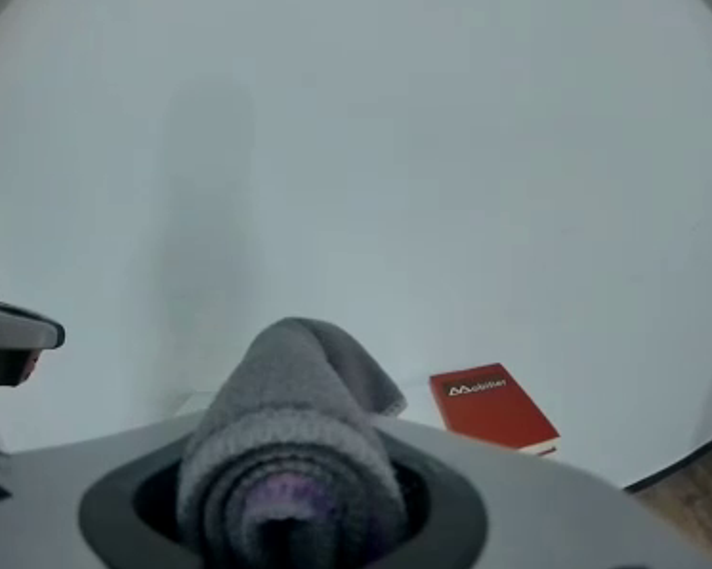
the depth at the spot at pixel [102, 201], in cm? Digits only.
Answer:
60.3
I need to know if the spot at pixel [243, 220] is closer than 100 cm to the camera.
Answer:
Yes
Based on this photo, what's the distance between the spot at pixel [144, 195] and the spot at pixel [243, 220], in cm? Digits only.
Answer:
30.3
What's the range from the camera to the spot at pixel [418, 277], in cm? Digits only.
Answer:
64.1
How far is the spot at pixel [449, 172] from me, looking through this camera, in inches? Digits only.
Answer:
23.1
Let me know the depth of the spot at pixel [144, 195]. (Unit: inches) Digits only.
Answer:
23.7
